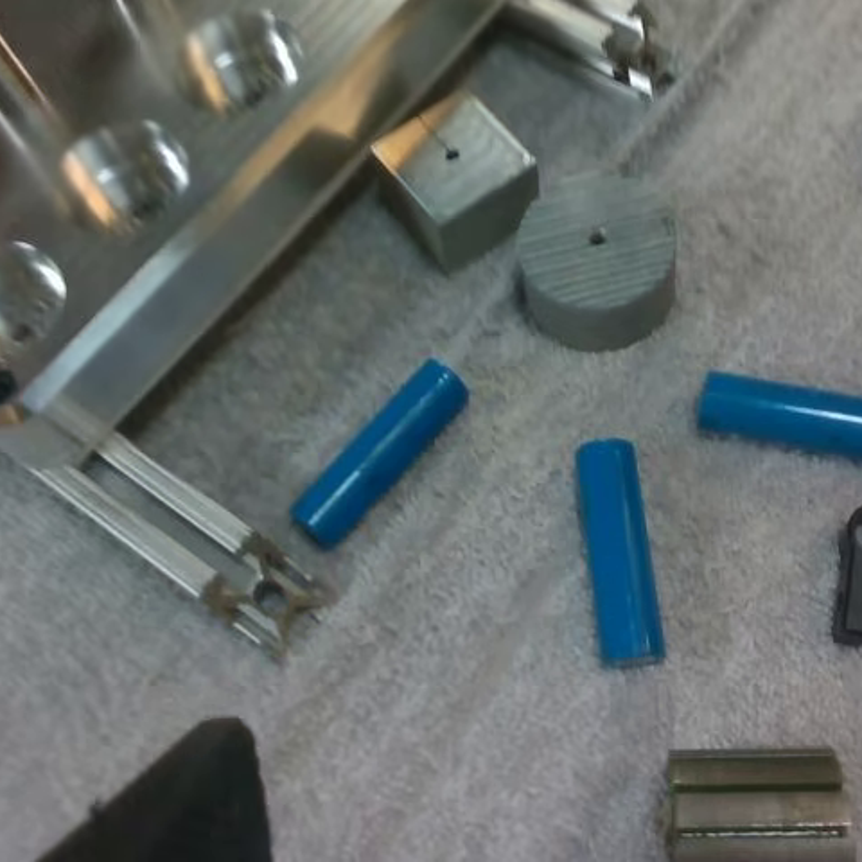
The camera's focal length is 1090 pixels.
In image pixels, stepping by dx = x of the blue cylinder near (431, 399) minus x of the metal fixture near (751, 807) moves you which way, left or right? -> Left.
If the metal fixture tows the blue cylinder near (431, 399) behind it, which way is the pair heading in the image, left or right? -> Right.
Suppose the image is a map with north at the top. Is the metal fixture north of the blue cylinder near (431, 399)? -> No.
